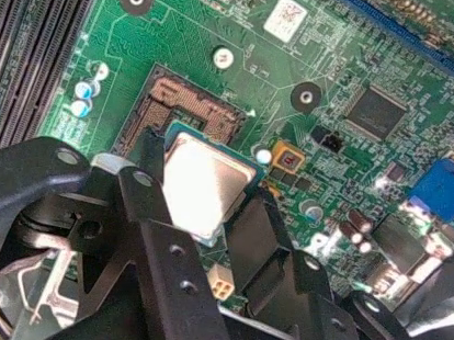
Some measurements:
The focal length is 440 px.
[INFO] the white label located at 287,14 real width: 0.5 inches
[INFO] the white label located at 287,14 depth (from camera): 6.3 inches
